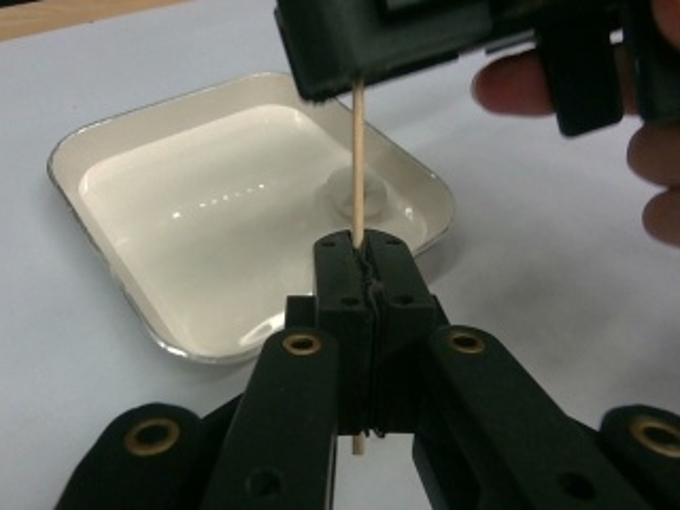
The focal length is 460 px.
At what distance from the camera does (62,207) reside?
0.693ft

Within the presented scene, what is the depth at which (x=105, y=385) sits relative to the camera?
0.531 ft

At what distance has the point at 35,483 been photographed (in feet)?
0.457

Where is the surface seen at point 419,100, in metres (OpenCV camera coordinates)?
(0.052, -0.102, 0.307)

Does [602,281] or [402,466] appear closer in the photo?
[402,466]

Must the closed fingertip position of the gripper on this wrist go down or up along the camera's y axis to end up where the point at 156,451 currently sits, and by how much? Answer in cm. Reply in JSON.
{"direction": "down", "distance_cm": 1.6}

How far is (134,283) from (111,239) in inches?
1.24

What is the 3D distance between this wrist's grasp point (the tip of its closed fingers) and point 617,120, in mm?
89

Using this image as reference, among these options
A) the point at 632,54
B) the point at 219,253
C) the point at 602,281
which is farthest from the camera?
the point at 602,281

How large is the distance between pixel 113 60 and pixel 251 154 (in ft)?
0.436

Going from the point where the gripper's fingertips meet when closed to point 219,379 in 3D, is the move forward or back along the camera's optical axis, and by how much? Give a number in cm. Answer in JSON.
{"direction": "forward", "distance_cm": 5.6}

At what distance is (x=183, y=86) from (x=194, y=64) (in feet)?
0.086

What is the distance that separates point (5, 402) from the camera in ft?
0.501

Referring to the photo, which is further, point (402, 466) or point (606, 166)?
point (606, 166)

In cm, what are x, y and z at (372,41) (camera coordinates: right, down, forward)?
(0.6, -4.1, 8.9)

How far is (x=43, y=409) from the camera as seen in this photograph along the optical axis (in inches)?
6.04

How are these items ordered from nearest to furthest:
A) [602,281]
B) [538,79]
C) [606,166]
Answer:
[538,79] < [602,281] < [606,166]

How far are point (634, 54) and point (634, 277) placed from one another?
0.159 metres

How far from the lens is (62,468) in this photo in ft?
0.470

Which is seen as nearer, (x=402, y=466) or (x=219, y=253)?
(x=402, y=466)

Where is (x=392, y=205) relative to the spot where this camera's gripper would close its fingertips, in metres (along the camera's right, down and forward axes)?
(0.024, -0.033, 0.125)

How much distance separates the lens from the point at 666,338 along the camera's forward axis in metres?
0.211

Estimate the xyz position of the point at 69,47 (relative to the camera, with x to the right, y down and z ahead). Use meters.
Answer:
(-0.182, -0.140, 0.298)

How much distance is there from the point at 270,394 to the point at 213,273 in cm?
14.4

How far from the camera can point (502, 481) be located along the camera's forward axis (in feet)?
0.167

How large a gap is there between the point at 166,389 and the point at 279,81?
0.621ft

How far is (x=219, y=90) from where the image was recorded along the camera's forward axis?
25.8 centimetres
